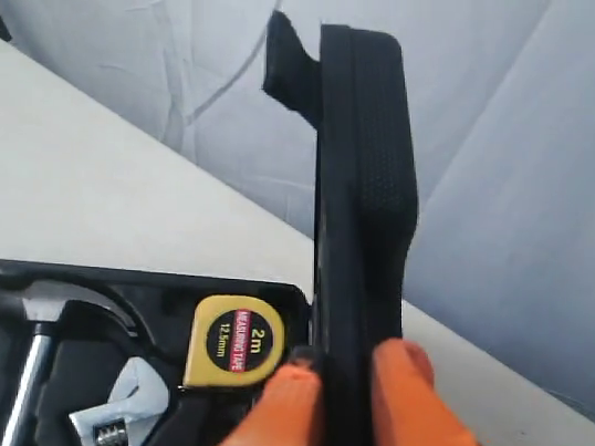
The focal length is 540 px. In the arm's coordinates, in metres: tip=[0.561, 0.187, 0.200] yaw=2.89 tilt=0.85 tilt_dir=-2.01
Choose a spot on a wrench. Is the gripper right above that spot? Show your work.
Wrench: pixel (112, 421)
Spot straight below the gripper: (350, 388)
Gap right in the image ≈ -0.082 m
Gap up in the image ≈ 0.022 m, ignoring height (the point only appears below the landing spot because of the viewpoint)
Image right, in the arm's axes = (cos(yaw), sin(yaw)) = (cos(2.89), sin(2.89)) = (-0.969, 0.249)
Image up, in the arm's axes = (-sin(yaw), cos(yaw)) = (-0.249, -0.969)
Move = gap right × image right + gap up × image up = -0.082 × (-0.969, 0.249) + 0.022 × (-0.249, -0.969) = (0.074, -0.042) m
Target = tip + move = (0.561, 0.187) + (0.074, -0.042) = (0.635, 0.145) m
Length of the move = √(0.074² + (-0.042)²) = 0.085 m
Lined up (within 0.02 m)? 0.085 ≥ 0.02, so no
